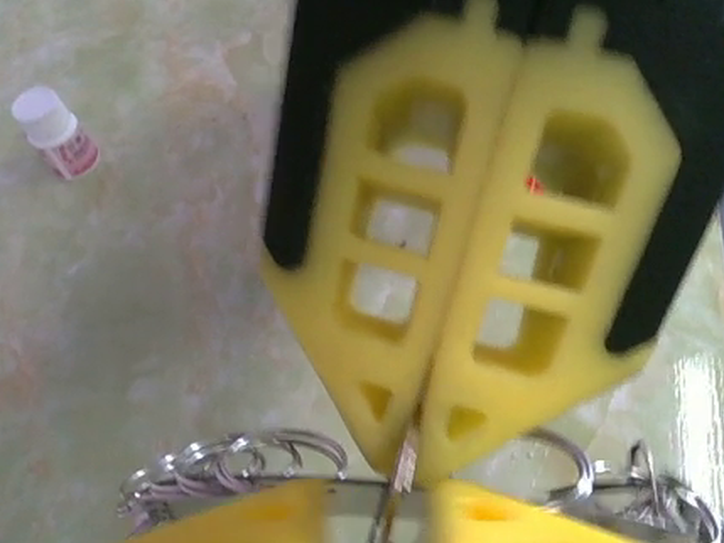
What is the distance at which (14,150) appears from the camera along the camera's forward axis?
415mm

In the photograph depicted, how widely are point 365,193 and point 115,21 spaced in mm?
458

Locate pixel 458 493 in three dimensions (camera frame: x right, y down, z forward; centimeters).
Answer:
(1.2, 2.8, 8.4)

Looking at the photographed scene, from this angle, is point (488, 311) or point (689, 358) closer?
point (488, 311)

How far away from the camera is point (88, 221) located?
1.247 ft

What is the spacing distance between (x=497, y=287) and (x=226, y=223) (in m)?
0.30

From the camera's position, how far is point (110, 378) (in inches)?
12.92

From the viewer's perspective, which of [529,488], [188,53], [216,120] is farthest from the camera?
[188,53]

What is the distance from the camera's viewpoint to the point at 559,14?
68 mm

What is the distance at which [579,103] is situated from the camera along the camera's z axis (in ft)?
0.23

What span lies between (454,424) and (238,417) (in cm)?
23.5

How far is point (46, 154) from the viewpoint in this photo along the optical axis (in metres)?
0.38

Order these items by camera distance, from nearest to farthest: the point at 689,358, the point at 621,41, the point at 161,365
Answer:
the point at 621,41
the point at 689,358
the point at 161,365

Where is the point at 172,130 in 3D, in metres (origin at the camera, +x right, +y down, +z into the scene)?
(-0.116, -0.087, 0.408)

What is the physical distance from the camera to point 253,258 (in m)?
0.35

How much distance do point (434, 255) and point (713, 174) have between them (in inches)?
1.27

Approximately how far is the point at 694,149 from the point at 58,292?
0.35m

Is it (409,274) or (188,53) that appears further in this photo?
(188,53)

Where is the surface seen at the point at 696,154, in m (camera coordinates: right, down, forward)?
(0.036, -0.013, 0.071)

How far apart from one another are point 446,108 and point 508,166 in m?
0.01

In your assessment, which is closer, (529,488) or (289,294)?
(289,294)

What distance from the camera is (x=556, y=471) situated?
28.2 cm

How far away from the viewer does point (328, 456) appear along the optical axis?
0.974ft
